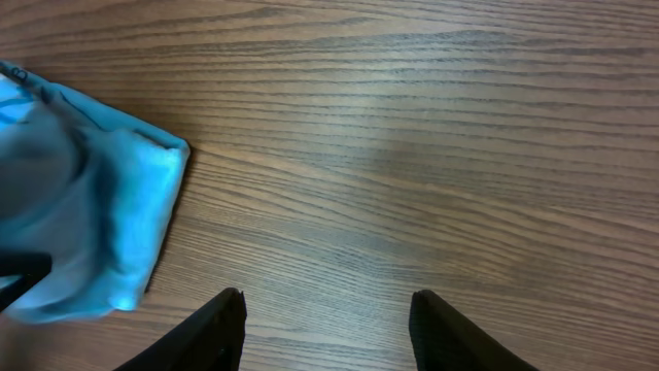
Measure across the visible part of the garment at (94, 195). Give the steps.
Physical span ≈ 22.5 cm
Endpoints: (94, 100), (94, 316)
Apparent span = 316 - 100 = 216 px
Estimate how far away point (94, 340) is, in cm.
38.2
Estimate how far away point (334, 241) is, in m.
0.298
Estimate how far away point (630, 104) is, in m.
0.232
